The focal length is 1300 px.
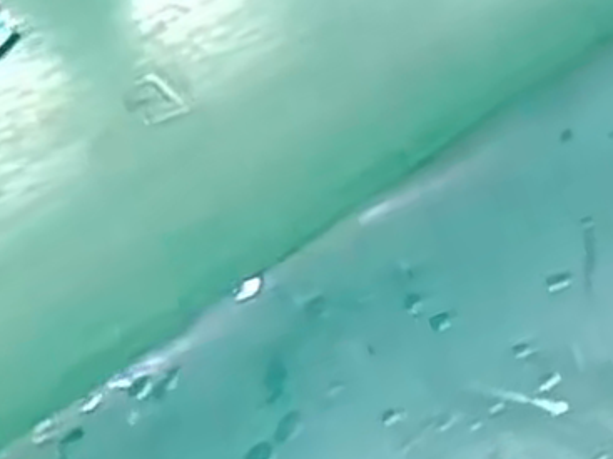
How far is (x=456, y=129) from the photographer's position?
0.48m

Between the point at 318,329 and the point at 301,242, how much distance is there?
3.7 centimetres

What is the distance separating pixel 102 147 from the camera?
497 mm

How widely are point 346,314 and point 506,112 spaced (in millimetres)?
108

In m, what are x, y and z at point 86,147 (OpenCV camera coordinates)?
(-0.085, -0.032, 0.499)

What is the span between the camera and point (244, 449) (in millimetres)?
410

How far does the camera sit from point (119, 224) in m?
0.46

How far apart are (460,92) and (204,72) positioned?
0.342 feet

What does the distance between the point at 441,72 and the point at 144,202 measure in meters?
0.13

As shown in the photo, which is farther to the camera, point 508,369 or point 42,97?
point 42,97

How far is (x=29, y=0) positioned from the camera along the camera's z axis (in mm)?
572

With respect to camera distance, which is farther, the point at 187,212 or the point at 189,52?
the point at 189,52

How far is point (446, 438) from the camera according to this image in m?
0.41

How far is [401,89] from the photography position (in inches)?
19.74

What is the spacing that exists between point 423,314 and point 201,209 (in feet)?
0.29

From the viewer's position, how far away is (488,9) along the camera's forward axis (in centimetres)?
52.9

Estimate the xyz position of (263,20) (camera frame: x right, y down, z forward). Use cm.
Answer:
(-1.8, -8.8, 54.4)

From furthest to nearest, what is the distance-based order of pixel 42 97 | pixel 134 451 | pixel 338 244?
1. pixel 42 97
2. pixel 338 244
3. pixel 134 451

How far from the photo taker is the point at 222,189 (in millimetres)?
473

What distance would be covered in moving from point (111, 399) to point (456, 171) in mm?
150

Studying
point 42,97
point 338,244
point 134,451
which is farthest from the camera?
point 42,97

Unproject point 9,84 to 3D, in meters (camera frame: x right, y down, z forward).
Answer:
(-0.124, -0.060, 0.534)

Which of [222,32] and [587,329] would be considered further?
[222,32]
